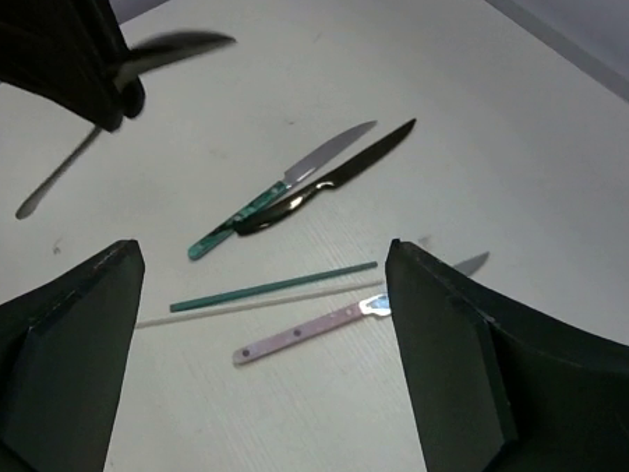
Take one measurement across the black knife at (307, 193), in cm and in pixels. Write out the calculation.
Real size ≈ 19.9 cm
Endpoints: (239, 234), (409, 133)
Size in pixels = √((409 - 239)² + (234 - 133)²) = 198 px
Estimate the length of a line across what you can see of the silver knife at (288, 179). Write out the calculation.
Real size ≈ 22.3 cm
Endpoints: (189, 255), (363, 123)
Size in pixels = √((363 - 189)² + (255 - 123)²) = 218 px
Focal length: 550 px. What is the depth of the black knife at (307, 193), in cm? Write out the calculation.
Distance = focal length × real size / size in pixels = 550 × 19.9 / 198 = 55.3 cm
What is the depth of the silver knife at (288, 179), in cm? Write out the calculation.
Distance = focal length × real size / size in pixels = 550 × 22.3 / 218 = 56.3 cm
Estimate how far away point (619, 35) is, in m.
0.549
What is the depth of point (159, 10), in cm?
73.8
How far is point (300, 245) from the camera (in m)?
0.507
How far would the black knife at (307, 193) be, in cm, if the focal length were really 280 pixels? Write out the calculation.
Distance = focal length × real size / size in pixels = 280 × 19.9 / 198 = 28.1 cm
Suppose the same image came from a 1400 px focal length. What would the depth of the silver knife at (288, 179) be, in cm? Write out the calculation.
Distance = focal length × real size / size in pixels = 1400 × 22.3 / 218 = 143.2 cm
